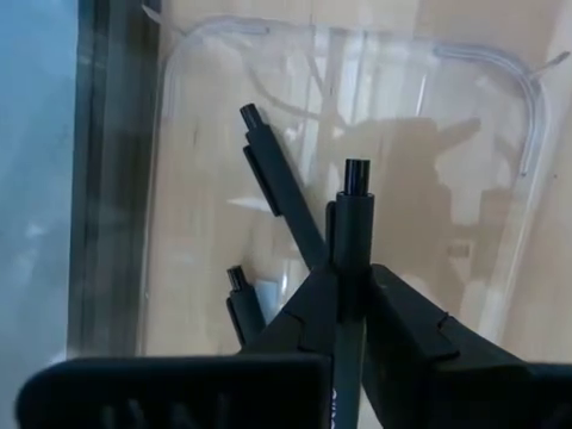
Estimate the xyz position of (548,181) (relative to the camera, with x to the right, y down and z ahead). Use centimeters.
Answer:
(9.7, -1.2, 13.4)

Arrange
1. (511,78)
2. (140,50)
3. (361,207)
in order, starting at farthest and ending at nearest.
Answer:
(140,50) > (511,78) > (361,207)

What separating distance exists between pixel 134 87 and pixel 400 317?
14.5 cm

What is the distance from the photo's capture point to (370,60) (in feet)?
0.47

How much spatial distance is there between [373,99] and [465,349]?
0.362 feet

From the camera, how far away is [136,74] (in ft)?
0.54

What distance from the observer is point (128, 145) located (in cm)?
16.8

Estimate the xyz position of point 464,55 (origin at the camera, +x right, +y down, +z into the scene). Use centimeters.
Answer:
(6.5, -5.8, 13.6)

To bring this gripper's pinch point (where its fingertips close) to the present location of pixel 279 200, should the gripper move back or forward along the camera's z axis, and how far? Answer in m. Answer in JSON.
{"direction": "forward", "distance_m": 0.046}

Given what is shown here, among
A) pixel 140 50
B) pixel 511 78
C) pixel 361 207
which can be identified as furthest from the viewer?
pixel 140 50

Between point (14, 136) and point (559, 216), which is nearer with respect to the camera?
point (559, 216)

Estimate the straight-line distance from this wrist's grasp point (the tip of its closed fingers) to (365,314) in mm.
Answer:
13

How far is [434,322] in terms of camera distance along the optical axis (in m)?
0.07

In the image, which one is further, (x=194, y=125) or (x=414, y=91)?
(x=194, y=125)

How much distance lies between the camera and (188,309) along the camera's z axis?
17.7 cm

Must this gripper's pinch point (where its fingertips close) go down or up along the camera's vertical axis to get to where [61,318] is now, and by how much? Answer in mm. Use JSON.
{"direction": "down", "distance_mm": 27}

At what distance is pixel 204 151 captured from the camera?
16.6 centimetres

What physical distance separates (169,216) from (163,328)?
0.172ft

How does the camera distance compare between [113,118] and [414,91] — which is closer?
[414,91]

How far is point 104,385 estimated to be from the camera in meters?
0.04

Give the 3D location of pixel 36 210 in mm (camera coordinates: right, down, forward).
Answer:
(-108, -2, 177)

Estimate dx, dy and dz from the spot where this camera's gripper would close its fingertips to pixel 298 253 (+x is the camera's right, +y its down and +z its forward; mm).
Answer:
(-15, -4, 52)

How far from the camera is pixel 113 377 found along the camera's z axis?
37mm

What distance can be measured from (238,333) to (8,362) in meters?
0.12

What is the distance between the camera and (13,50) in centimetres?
16.8

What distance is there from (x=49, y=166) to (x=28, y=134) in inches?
0.63

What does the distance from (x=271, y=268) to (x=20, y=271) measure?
0.12m
